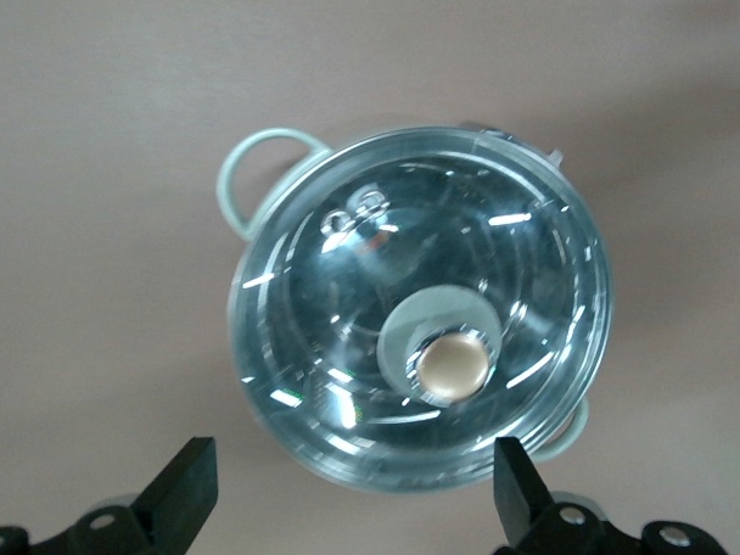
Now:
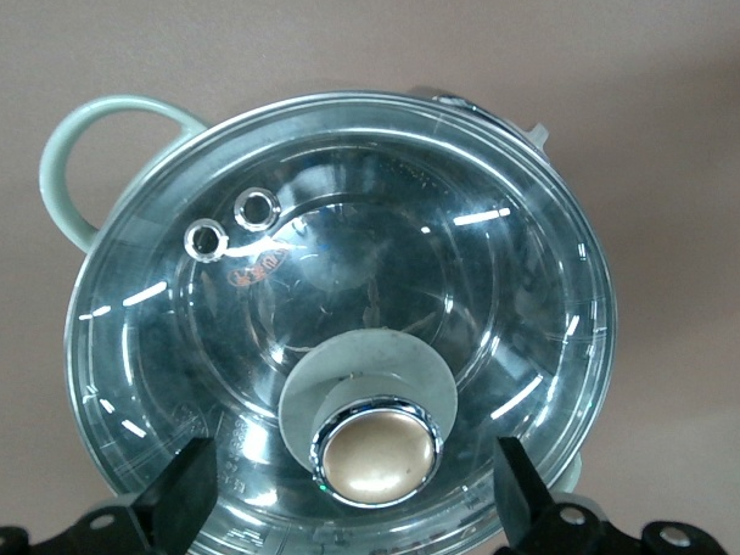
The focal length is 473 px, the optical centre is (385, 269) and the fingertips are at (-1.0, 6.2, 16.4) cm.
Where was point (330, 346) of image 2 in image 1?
[417, 296]
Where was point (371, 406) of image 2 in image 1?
[451, 330]
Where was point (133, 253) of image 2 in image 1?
[287, 233]
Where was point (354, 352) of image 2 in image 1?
[434, 300]
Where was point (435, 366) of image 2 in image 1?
[486, 314]
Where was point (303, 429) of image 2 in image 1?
[398, 354]
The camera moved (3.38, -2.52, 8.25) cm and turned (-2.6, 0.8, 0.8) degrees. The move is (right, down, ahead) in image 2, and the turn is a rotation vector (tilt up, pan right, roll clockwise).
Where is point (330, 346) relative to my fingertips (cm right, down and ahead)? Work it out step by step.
Match in image 1: (417, 296)
Lens distortion: small
Corrected for the turn = (417, 296) rotated by (2.6, -0.8, -0.8) degrees = (411, 274)
Parallax in x = 411 - 330 = 81 px
Pixels from centre = 411 - 385 = 26 px
Depth = (focal length * move right - pixels from centre * move ahead) / parallax = (473 * 3.38 - 26 * 8.25) / 81 = (1598.74 - 214.5) / 81 = 1384.24 / 81 = 17.1 cm
Right of the camera = (x - centre x) * depth / focal length = (330 - 385) * 17.1 / 473 = -2.0 cm
Down from the camera = (y - centre y) * depth / focal length = (346 - 269) * 17.1 / 473 = 2.8 cm
Offset = (right, down, depth) - fingertips = (-2.0, 2.8, 17.1) - (-1.0, 6.2, 16.4) = (-1.0, -3.4, 0.7) cm
Between the fingers? no
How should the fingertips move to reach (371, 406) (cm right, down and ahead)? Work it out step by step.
Match in image 1: (451, 330)
Lens distortion: small
Corrected for the turn = (451, 330) rotated by (2.6, -0.8, -0.8) degrees = (445, 307)
Parallax in y = 307 - 406 = -99 px
Pixels from centre = 307 - 269 = 38 px
Depth = (focal length * move down - pixels from centre * move ahead) / parallax = (473 * (-2.52) - 38 * 8.25) / (-99) = (-1191.96 - 313.5) / (-99) = -1505.46 / (-99) = 15.2 cm
Right of the camera = (x - centre x) * depth / focal length = (371 - 385) * 15.2 / 473 = -0.4 cm
Down from the camera = (y - centre y) * depth / focal length = (406 - 269) * 15.2 / 473 = 4.4 cm
Offset = (right, down, depth) - fingertips = (-0.4, 4.4, 15.2) - (-1.0, 6.2, 16.4) = (0.6, -1.8, -1.2) cm
Between the fingers? no
